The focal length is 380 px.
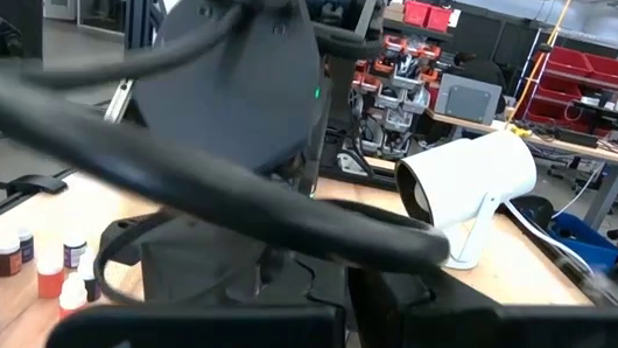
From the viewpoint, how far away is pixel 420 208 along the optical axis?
0.518m

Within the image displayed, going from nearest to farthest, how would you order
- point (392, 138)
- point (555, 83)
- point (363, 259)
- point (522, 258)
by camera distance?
point (363, 259)
point (522, 258)
point (392, 138)
point (555, 83)

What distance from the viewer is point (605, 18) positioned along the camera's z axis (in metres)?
4.154

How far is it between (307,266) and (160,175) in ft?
0.103

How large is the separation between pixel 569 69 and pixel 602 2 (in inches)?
49.91

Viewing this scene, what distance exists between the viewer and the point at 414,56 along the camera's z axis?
209.6 cm

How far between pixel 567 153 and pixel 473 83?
2.425ft

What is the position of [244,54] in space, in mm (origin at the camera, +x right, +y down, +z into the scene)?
(-21, -40, 123)

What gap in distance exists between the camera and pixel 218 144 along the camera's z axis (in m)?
0.125

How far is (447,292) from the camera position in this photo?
6.3cm

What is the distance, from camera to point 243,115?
4.90 inches

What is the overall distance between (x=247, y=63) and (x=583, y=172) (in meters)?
4.465

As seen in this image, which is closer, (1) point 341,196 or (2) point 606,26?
(1) point 341,196

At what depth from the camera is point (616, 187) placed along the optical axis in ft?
8.358

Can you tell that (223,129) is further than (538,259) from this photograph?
No

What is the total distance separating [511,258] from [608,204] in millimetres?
2700

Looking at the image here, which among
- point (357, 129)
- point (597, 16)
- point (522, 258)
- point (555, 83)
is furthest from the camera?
point (597, 16)

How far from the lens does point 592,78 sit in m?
3.604

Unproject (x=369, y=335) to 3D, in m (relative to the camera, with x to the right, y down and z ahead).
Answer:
(0.013, 0.035, 0.082)

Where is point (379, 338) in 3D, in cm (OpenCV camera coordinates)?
(1.4, 3.2, 7.4)

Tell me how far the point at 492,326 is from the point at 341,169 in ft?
2.193

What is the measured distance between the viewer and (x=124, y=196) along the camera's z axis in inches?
19.30

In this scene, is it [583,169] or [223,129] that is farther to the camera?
[583,169]
